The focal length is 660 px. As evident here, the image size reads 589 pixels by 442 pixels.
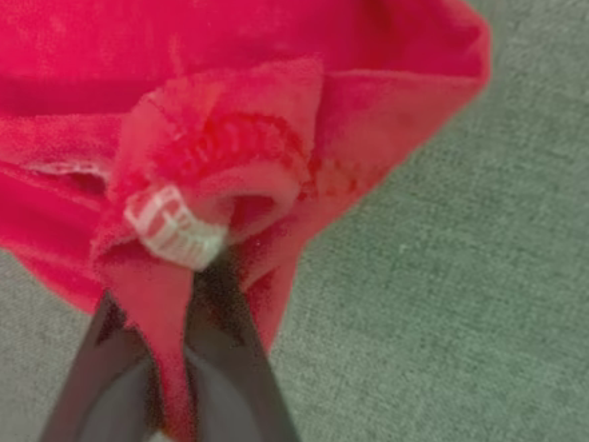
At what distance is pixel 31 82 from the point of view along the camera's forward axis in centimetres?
12.8

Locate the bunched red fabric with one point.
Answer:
(218, 152)

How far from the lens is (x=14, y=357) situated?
0.159 meters

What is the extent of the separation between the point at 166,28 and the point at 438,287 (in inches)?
2.76

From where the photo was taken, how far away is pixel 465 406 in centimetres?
13.9

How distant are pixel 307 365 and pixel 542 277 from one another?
0.047 metres

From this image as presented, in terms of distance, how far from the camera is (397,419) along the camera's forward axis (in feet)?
0.467

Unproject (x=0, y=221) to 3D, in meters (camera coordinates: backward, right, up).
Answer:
(-0.132, -0.062, -0.001)

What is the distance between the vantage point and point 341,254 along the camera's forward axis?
0.133 meters

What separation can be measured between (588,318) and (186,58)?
0.084 m

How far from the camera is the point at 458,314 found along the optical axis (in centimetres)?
13.3

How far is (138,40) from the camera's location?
12.3cm

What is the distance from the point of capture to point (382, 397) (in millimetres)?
141

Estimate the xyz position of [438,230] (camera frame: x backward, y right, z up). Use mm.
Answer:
(-128, 25, -1)
